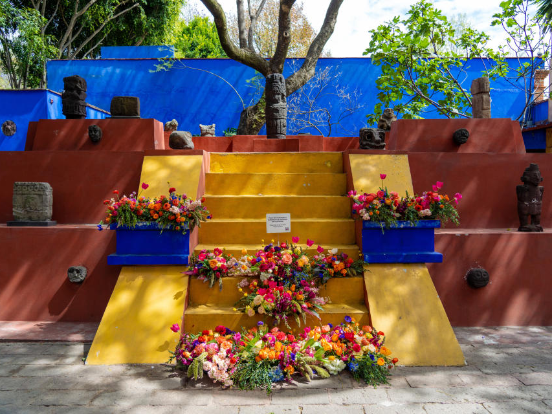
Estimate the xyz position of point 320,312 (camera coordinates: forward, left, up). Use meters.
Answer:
(3.31, -0.36, -0.85)

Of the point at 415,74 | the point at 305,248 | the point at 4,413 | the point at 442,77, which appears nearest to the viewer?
the point at 4,413

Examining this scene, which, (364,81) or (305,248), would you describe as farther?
(364,81)

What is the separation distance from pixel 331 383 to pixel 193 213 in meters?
1.77

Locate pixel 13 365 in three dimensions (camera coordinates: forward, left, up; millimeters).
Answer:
(3013, 1897, -1151)

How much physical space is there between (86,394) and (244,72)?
10.2 metres

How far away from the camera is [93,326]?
3832 millimetres

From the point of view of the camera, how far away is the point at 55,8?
1430 centimetres

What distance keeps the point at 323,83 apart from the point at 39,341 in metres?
9.70

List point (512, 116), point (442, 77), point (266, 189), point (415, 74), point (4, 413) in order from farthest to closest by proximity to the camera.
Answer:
1. point (512, 116)
2. point (415, 74)
3. point (442, 77)
4. point (266, 189)
5. point (4, 413)

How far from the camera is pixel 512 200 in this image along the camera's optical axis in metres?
4.47

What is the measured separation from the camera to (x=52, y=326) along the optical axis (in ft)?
12.6

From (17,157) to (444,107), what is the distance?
7.22 m

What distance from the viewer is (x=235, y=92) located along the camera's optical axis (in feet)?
37.8

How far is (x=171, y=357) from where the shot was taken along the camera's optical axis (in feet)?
9.72

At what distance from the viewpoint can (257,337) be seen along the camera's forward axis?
118 inches

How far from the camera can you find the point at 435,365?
2.95 metres

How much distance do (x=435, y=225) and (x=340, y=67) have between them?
881 centimetres

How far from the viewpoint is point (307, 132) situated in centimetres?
1154

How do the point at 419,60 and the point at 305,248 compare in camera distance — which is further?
the point at 419,60

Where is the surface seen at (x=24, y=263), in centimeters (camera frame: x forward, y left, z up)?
(403, 243, -55)

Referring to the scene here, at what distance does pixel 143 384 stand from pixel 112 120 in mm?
3594

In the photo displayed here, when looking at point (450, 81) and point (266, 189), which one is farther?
point (450, 81)
